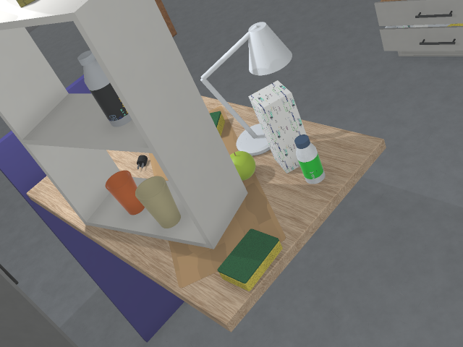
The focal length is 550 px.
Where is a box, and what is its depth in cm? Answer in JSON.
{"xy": [279, 122], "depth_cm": 115.5}
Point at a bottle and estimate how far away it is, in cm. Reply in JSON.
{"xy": [309, 160], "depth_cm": 113.4}
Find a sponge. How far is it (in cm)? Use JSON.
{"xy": [249, 259], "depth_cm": 104.3}
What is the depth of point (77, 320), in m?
2.279
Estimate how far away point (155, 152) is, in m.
0.980
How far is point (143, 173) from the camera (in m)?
1.440
